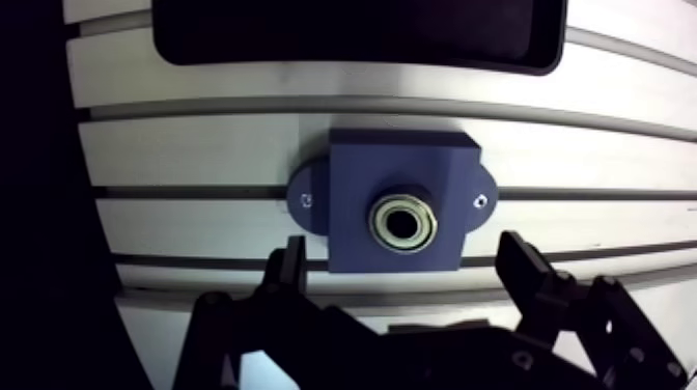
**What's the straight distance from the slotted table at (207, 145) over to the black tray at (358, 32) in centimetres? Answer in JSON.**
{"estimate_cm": 10.0}

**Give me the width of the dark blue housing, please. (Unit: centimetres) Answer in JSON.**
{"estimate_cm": 8.0}

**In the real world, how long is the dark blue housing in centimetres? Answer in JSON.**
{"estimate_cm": 11.9}

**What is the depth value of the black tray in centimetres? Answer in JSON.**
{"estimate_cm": 16.8}

